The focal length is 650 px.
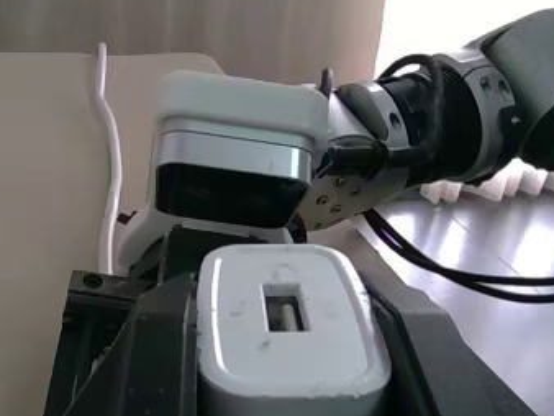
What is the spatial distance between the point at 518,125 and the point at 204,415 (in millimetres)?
280

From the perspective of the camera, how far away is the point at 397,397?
0.073 m

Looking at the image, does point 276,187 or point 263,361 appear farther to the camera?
point 276,187

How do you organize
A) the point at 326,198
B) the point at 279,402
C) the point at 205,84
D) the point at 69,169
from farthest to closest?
1. the point at 69,169
2. the point at 326,198
3. the point at 205,84
4. the point at 279,402

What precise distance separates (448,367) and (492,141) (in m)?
0.262

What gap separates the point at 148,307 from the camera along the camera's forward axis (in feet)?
0.270

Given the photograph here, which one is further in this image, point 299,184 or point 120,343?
point 299,184

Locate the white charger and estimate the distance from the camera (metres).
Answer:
[282,392], 0.070 metres

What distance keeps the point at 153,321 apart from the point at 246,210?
109mm

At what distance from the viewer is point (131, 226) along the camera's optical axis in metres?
0.222

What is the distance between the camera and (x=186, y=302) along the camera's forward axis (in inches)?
3.34

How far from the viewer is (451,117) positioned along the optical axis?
0.315 metres

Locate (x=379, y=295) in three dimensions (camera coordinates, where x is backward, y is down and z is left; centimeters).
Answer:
(-9.0, 1.2, -1.4)

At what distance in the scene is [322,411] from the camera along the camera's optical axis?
0.232 ft

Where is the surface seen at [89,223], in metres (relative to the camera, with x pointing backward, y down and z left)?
(-0.357, 0.009, 0.106)

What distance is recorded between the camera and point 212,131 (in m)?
0.169

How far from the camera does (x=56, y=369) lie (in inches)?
7.24
